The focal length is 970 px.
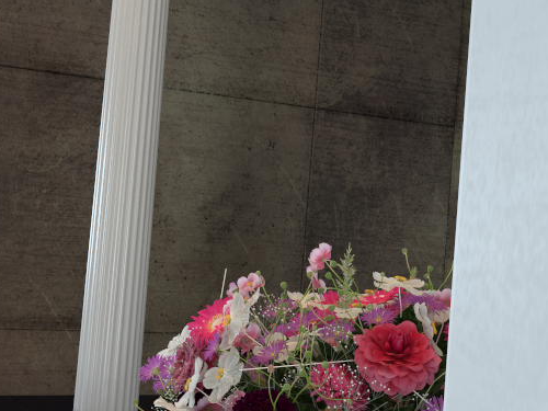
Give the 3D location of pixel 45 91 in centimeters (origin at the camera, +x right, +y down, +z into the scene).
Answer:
(-89, -45, 385)

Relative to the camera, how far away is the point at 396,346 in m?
1.06

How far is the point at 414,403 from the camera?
1215mm

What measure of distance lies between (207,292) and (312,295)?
2916 millimetres

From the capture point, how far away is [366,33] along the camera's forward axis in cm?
439

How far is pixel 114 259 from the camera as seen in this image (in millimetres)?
2695

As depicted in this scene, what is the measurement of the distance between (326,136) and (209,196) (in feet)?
1.99

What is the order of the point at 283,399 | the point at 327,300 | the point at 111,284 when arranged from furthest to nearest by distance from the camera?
1. the point at 111,284
2. the point at 327,300
3. the point at 283,399

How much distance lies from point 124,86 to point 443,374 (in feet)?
5.95

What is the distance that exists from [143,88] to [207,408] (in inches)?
63.7

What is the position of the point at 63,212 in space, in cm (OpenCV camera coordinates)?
(-83, 3, 388)

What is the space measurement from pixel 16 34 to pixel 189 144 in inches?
31.8

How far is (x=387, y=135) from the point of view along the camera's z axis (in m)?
4.44

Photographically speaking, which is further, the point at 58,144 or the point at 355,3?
the point at 355,3

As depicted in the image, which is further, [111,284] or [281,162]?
[281,162]

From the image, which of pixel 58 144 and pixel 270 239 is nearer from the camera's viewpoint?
pixel 58 144

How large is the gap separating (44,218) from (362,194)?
4.63 feet

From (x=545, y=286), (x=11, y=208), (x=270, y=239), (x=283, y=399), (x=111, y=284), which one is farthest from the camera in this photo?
(x=270, y=239)

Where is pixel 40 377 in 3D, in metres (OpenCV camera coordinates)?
(-0.91, 0.67, 3.85)

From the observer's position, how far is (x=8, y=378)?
3.81 m

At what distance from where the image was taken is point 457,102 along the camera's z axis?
181 inches

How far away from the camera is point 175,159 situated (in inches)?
160

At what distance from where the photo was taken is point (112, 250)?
269 centimetres
